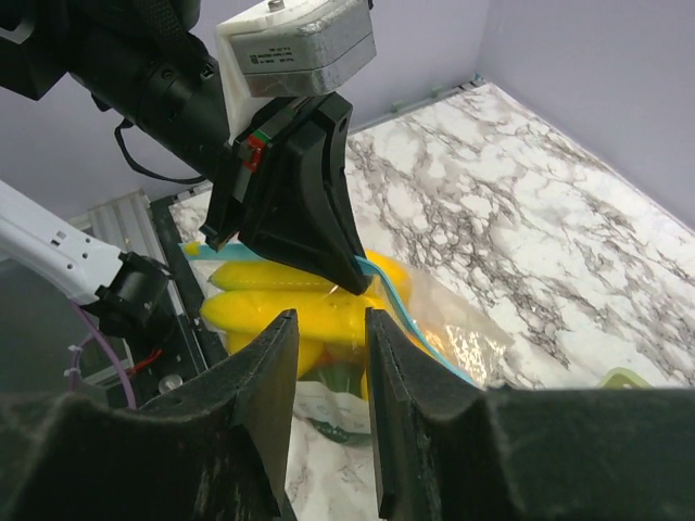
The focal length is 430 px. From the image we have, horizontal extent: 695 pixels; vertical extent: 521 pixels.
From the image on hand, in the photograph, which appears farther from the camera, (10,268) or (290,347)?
(10,268)

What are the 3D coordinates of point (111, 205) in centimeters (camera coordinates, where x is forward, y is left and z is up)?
(73.7, 41.8, 10.1)

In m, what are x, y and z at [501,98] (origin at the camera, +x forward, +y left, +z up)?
(0.875, -0.311, 0.342)

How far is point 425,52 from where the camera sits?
84.4cm

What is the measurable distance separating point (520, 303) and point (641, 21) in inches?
17.69

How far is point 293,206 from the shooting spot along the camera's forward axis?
242 mm

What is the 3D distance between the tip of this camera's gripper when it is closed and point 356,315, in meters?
0.135

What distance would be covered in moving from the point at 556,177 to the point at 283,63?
70.5 centimetres

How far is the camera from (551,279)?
2.040 feet

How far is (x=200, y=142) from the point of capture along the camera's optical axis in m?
0.218

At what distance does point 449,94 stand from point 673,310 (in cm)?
58.3

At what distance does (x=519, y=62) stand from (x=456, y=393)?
3.038ft

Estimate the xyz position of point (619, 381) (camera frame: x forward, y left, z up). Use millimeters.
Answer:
(462, -295, -129)

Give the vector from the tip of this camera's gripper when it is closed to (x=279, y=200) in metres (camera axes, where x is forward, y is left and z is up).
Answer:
(0.087, 0.034, 0.055)

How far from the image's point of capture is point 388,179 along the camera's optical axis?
0.751m

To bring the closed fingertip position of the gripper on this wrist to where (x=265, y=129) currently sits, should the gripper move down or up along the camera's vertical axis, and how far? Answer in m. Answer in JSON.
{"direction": "up", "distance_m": 0.079}

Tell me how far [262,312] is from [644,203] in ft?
2.283

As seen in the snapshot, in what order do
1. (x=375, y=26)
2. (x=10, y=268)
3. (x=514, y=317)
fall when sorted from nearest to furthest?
(x=514, y=317), (x=10, y=268), (x=375, y=26)

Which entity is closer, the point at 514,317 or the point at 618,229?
the point at 514,317

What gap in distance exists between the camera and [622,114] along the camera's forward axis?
0.698 metres

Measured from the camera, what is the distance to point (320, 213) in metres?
0.232

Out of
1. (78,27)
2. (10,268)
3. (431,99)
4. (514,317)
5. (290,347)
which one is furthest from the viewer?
(431,99)

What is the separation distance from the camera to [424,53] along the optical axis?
2.776 ft

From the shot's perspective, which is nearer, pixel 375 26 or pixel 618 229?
pixel 618 229

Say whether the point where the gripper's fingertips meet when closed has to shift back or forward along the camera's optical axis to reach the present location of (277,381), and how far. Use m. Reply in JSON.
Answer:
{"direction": "back", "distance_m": 0.037}

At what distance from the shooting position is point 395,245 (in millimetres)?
666

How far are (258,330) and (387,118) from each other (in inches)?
26.81
